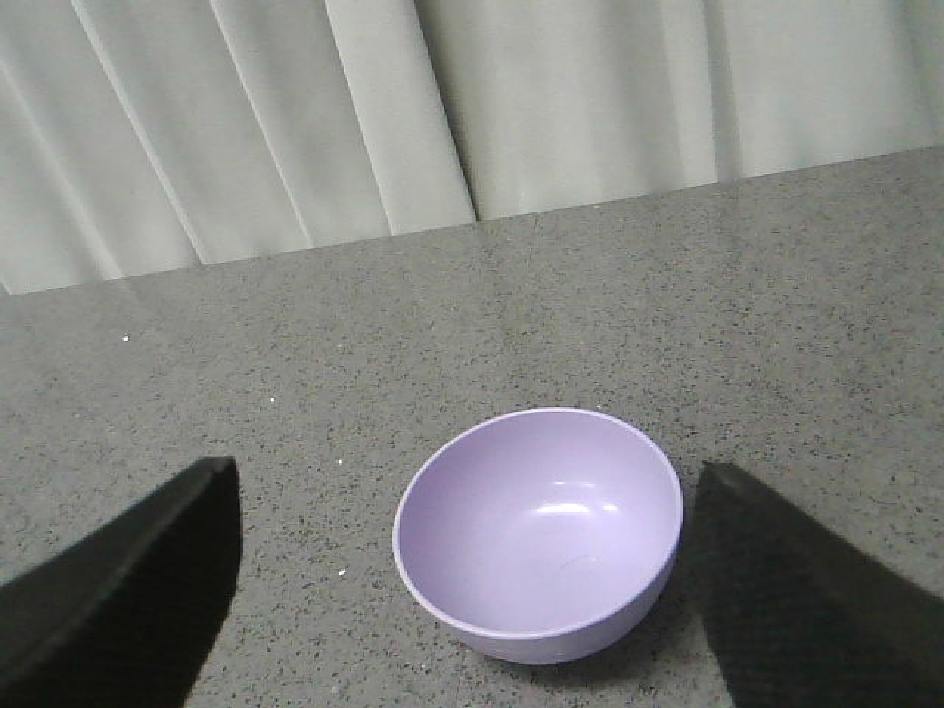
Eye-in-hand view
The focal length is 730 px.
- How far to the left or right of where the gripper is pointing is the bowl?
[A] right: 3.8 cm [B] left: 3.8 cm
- [A]
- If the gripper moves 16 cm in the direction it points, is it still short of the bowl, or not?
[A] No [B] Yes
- [B]
